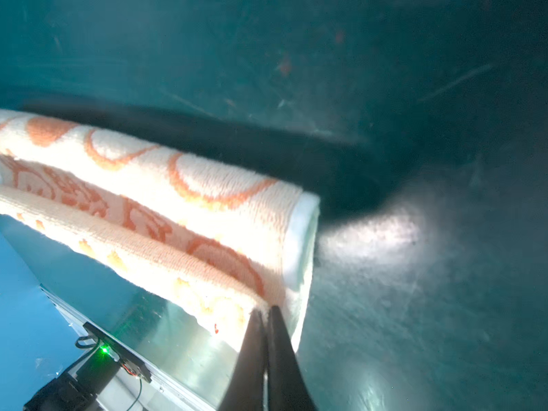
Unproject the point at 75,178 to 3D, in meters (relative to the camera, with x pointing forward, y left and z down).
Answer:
(0.126, 0.115, -0.014)

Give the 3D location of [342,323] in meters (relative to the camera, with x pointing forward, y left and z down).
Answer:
(0.128, -0.036, 0.058)

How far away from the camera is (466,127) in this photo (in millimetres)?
64

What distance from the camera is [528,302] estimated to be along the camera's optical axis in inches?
3.24

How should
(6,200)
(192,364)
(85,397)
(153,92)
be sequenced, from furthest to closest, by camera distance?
(85,397) > (192,364) > (6,200) > (153,92)

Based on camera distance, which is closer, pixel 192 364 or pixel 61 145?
pixel 61 145

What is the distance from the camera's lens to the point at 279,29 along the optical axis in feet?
0.225

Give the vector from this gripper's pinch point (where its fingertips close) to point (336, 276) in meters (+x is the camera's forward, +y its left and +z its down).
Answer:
(0.016, -0.036, -0.014)

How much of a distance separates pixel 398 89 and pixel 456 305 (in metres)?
0.080

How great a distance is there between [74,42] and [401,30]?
0.144 m

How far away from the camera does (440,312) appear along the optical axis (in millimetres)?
99

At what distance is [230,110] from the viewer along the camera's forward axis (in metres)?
0.090

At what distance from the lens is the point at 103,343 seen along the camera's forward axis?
48.6 cm

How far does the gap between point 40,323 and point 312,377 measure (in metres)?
0.842

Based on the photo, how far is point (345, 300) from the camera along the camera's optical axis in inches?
4.66

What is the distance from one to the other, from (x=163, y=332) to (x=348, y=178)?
303mm

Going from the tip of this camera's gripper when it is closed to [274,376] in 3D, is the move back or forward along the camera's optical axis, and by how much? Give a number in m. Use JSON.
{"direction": "back", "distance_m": 0.031}

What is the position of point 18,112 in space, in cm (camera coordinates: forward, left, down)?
(13.2, 16.1, -5.4)

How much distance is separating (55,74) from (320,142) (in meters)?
0.158

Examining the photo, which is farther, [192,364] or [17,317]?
[17,317]

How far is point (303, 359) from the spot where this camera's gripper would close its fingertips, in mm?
91

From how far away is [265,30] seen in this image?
0.070m

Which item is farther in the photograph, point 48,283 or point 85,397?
point 48,283

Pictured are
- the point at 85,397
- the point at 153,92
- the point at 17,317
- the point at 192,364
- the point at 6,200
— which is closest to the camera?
the point at 153,92

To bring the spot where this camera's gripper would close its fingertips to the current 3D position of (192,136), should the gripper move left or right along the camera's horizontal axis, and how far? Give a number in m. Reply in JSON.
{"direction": "left", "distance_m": 0.032}

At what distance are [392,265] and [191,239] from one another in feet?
0.286

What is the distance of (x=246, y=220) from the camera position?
0.282 feet
